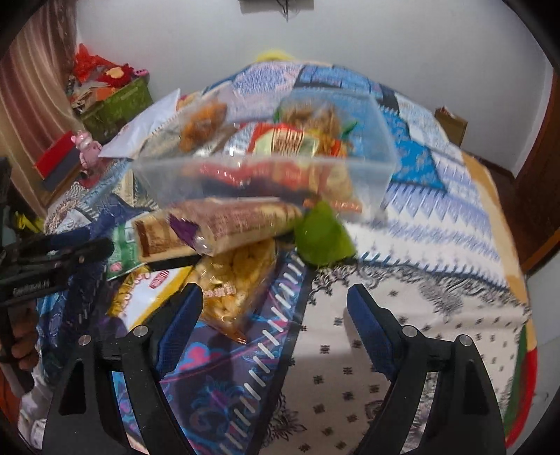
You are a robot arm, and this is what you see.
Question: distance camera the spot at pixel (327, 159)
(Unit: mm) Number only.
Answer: 145

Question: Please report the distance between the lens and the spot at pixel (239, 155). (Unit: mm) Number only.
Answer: 162

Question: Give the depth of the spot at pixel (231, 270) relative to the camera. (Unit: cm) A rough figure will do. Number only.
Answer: 14

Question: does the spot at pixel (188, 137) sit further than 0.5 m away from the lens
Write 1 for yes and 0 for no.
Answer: 0

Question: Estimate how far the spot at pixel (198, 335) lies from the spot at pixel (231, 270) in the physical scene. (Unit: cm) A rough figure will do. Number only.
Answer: 6

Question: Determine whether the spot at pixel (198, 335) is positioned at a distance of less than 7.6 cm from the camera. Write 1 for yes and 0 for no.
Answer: 0

